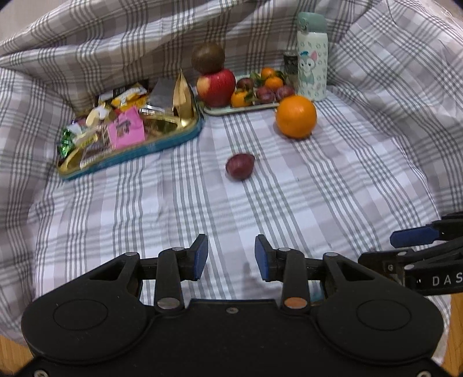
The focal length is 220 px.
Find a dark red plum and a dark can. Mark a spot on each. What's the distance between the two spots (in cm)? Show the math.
Dark red plum: pixel (240, 166), depth ~ 28.7 cm
Dark can: pixel (290, 68), depth ~ 42.4 cm
Difference in the image plane ~ 27.2 cm
Depth difference = 42.4 - 28.7 = 13.7 cm
Total distance = sqrt(difference in the image plane**2 + depth difference**2) = sqrt(27.2**2 + 13.7**2) = 30.5 cm
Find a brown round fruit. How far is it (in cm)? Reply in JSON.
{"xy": [208, 57], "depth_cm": 32.5}
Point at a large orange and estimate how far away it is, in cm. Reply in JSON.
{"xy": [295, 117], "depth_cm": 30.7}
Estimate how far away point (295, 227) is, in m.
0.26
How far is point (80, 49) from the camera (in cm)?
26.7
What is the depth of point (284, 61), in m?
0.43
